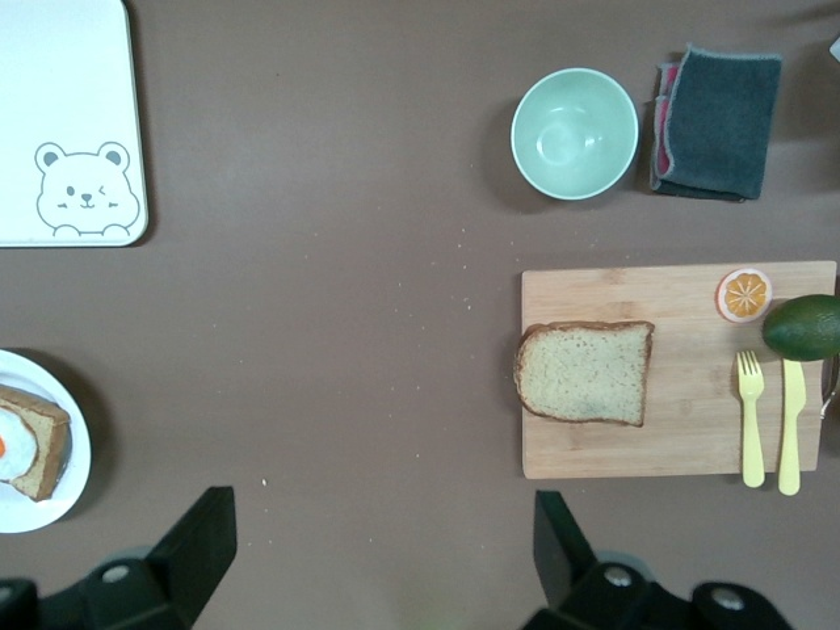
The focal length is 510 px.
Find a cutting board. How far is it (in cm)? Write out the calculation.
Location: (689, 436)
Edges: (676, 266), (682, 473)
Span in the image = sqrt((682 - 676)^2 + (473 - 266)^2) = 207 px
Real span ≈ 23.6 cm
Distance = focal length * real span / span in the image = 510 * 23.6 / 207 = 58.1 cm
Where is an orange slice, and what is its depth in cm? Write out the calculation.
Location: (744, 292)
Edges: (717, 295), (771, 295)
Span in the image = 771 - 717 = 54 px
Real span ≈ 5.6 cm
Distance = focal length * real span / span in the image = 510 * 5.6 / 54 = 52.9 cm
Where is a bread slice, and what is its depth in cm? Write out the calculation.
Location: (582, 370)
Edges: (515, 366), (646, 374)
Span in the image = sqrt((646 - 515)^2 + (374 - 366)^2) = 131 px
Real span ≈ 13.9 cm
Distance = focal length * real span / span in the image = 510 * 13.9 / 131 = 54.1 cm
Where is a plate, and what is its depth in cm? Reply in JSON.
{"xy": [21, 515], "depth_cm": 60.8}
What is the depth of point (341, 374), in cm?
58.3
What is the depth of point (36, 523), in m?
0.61
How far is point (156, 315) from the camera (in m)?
0.58
